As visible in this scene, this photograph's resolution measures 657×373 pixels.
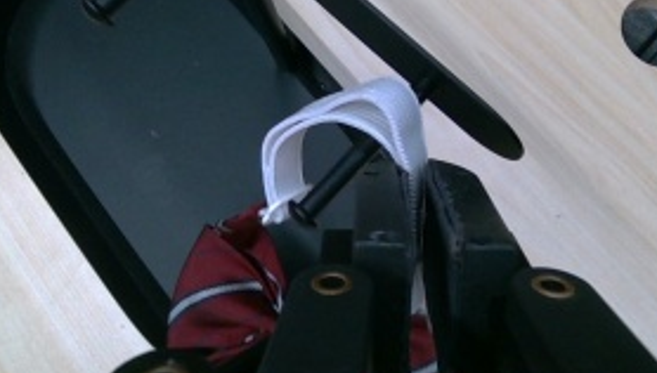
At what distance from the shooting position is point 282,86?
0.302 m

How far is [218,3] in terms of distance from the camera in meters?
0.314

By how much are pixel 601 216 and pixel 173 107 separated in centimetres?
25.2

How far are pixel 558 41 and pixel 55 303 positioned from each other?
324mm

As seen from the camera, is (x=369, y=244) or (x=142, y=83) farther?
(x=142, y=83)

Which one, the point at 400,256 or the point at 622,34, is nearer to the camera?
the point at 400,256

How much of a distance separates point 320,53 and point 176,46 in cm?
8.7

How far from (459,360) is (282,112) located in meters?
0.238

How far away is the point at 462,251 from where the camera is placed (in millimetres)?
73

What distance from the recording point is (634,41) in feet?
0.970

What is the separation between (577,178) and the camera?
28.1 centimetres

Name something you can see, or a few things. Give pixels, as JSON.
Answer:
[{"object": "white elastic strap", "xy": [381, 123]}]

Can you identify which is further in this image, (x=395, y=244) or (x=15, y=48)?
(x=15, y=48)

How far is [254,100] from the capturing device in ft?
0.992

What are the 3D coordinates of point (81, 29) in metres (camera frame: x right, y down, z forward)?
(-0.151, -0.097, 0.320)

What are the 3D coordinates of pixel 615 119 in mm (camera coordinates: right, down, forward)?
(166, -39, 285)

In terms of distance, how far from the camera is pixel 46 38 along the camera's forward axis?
321 mm

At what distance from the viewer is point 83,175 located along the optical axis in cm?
30.4
